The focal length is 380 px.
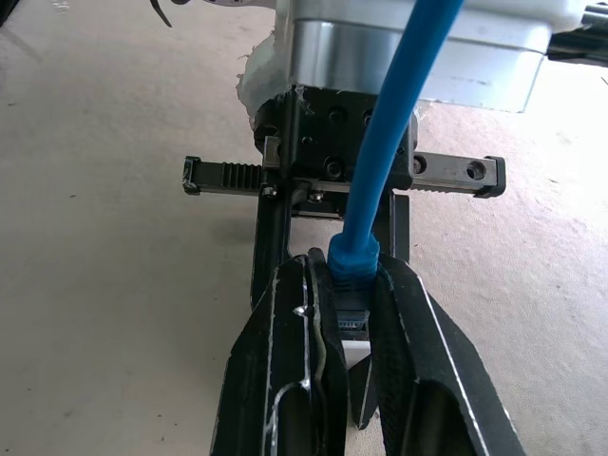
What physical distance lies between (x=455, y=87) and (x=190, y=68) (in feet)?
0.577

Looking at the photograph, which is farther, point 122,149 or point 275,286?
point 122,149

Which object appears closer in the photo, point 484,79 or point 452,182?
point 484,79

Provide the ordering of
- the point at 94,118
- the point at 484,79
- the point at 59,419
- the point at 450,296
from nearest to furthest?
1. the point at 484,79
2. the point at 59,419
3. the point at 450,296
4. the point at 94,118

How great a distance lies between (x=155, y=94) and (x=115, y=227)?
0.086 metres

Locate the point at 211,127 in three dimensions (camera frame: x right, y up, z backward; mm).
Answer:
(-43, 49, -185)

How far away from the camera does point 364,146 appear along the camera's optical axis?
68 millimetres

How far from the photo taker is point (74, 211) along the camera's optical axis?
156mm

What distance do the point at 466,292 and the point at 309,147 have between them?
0.091 meters

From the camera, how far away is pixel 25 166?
17.0 cm

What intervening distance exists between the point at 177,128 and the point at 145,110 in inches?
0.90

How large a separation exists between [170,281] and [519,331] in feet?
0.438

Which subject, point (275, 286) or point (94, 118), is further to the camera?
point (94, 118)

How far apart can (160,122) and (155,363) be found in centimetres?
11.9

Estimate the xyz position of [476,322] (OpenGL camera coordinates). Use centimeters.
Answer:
(6.8, -3.6, -14.2)

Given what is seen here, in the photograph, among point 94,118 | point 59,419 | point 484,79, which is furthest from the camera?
point 94,118

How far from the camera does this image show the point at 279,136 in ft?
0.386

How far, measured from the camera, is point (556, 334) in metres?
0.143

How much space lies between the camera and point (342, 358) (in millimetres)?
62

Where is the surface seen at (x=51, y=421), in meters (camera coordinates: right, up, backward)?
(-0.076, -0.059, -0.113)

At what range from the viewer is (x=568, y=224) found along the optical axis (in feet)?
0.546

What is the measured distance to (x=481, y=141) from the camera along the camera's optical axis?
0.640ft

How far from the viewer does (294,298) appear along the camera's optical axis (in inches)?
2.86
